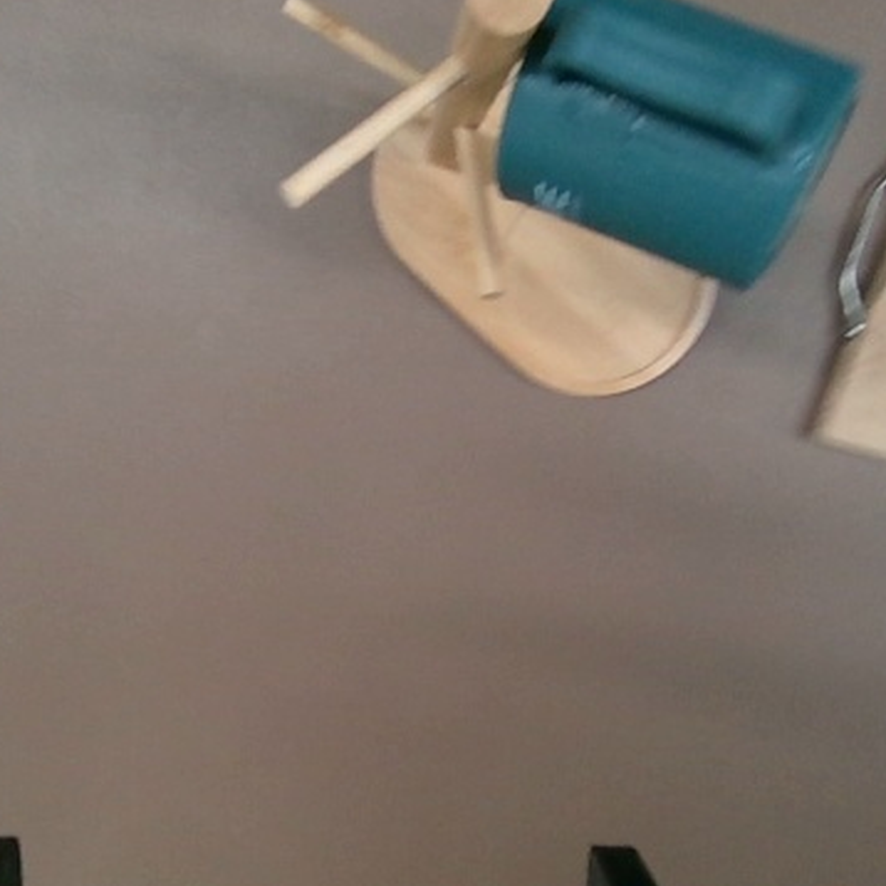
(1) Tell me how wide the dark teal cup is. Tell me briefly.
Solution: The dark teal cup is approximately 9.8 centimetres in width.
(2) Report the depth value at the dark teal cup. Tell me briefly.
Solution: In this image, the depth of the dark teal cup is roughly 29.8 centimetres.
